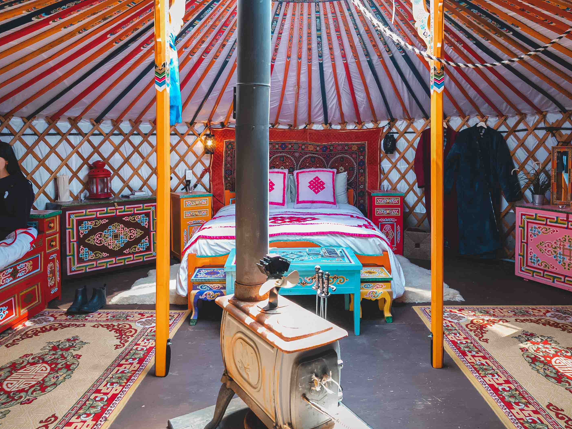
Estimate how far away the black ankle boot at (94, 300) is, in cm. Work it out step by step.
Edge pixels: (105, 284), (88, 313)
Actual span ~ 25.8 cm
Span in the image = sqrt((105 - 88)**2 + (313 - 284)**2) = 34 px
Focal length ~ 410 px
Depth = focal length * actual span / span in the image = 410 * 25.8 / 34 = 311.1 cm
